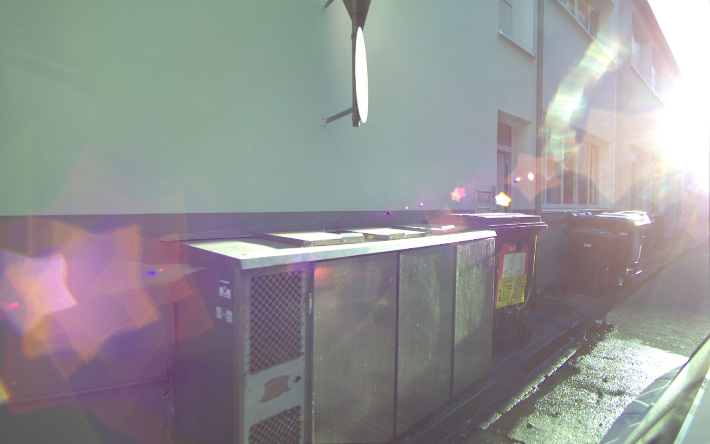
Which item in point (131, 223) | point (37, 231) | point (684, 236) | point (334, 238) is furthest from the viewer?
point (684, 236)

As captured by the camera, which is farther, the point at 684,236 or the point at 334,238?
the point at 684,236

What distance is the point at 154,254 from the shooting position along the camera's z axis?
216 cm

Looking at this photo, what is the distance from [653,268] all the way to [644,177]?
524 cm

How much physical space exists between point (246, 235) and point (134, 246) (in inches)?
24.9

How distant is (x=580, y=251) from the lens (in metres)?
6.26

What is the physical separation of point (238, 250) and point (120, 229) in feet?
2.21

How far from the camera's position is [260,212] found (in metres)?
2.64

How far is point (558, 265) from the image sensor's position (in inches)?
261

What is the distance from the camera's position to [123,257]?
2050mm

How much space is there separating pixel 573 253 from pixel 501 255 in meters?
3.73

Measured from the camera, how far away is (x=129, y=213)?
2.07 m

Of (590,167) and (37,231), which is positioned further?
(590,167)

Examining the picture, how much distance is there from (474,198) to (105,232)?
12.9 ft

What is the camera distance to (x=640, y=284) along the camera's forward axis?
23.4 ft

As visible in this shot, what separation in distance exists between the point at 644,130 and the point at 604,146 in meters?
3.46

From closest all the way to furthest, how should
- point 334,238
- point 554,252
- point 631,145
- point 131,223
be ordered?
point 131,223
point 334,238
point 554,252
point 631,145

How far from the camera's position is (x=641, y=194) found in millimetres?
11661

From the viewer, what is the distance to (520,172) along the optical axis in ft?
19.6

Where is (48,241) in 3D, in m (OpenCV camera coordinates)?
(-1.51, 0.12, 1.85)

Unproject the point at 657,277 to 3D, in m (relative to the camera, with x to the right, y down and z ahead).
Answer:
(6.78, 1.27, 8.09)

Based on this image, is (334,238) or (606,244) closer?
(334,238)

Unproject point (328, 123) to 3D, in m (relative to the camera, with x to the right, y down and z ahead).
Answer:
(-0.18, -0.75, 3.05)
